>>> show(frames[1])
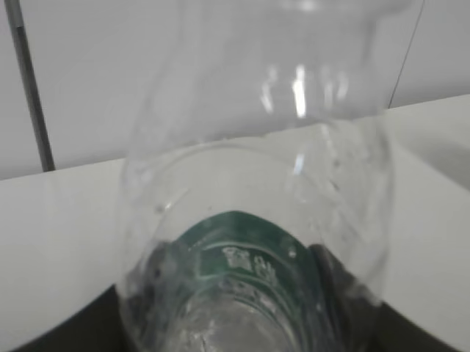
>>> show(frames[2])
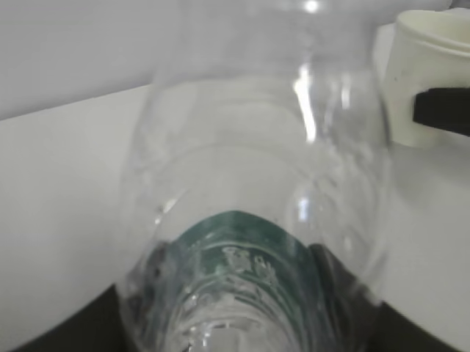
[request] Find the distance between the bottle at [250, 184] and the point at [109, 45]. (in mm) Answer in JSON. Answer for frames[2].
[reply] {"value_mm": 172}
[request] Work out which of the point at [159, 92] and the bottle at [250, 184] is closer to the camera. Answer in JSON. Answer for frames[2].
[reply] {"value": "bottle at [250, 184]"}
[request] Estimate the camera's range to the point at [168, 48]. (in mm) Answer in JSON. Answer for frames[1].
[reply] {"value_mm": 281}
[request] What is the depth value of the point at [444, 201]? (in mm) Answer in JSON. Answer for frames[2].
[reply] {"value_mm": 319}
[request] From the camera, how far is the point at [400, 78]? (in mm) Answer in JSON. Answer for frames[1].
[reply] {"value_mm": 438}
